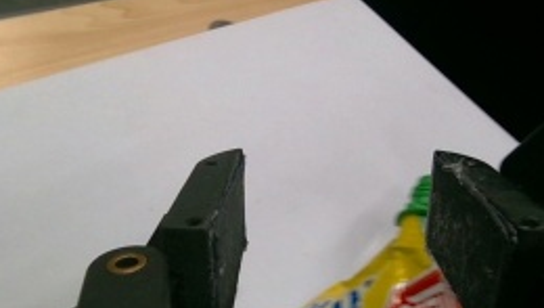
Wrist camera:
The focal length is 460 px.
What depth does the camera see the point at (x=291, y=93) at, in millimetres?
453 millimeters.
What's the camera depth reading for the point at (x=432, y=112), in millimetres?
534 millimeters.
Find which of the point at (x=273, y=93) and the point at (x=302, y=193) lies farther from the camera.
The point at (x=273, y=93).
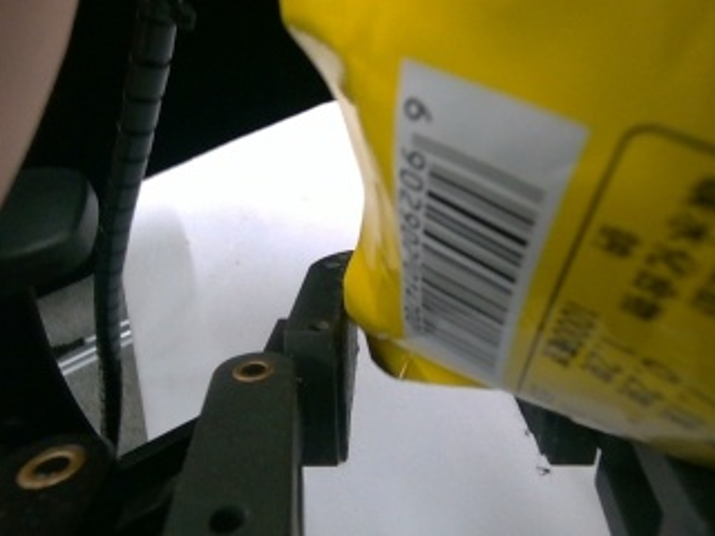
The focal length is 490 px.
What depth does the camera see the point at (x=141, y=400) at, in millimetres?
247 millimeters.
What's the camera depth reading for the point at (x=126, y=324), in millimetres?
290 millimeters.
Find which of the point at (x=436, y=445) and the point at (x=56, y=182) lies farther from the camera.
The point at (x=56, y=182).
